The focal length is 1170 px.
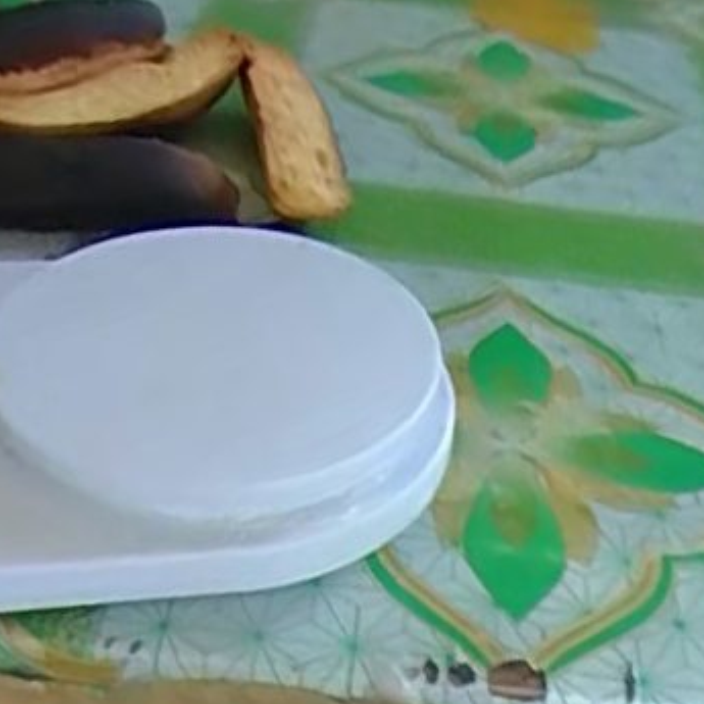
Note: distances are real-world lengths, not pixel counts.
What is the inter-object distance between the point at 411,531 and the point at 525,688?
0.204ft

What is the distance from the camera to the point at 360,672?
12.26 inches

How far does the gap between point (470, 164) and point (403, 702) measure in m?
0.34

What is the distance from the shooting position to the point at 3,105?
50.4cm

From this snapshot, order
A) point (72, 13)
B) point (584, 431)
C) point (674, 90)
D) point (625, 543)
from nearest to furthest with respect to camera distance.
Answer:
point (625, 543)
point (584, 431)
point (72, 13)
point (674, 90)

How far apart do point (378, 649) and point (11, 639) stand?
9.8 centimetres

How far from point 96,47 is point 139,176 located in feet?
0.33

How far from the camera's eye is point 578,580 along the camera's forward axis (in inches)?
13.38

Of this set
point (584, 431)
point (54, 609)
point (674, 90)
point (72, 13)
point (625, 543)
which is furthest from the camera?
point (674, 90)

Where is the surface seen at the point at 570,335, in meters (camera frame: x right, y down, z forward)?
(0.085, -0.006, 0.455)

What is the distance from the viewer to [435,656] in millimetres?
311

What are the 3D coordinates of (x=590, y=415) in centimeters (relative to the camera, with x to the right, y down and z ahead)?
(8.4, 2.2, 41.1)

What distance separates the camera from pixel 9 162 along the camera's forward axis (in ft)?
1.66

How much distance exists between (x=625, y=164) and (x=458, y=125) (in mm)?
88

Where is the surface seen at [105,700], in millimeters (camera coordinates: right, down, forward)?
(-66, 94, 314)

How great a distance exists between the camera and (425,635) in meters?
0.32

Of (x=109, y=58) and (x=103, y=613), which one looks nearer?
(x=103, y=613)

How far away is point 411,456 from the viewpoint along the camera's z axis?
0.34 meters

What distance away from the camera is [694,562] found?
13.83 inches

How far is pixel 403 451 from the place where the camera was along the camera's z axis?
33.7 centimetres

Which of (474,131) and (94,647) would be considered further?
(474,131)

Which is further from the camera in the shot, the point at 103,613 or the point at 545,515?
the point at 545,515

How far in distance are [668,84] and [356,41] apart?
18.4 cm
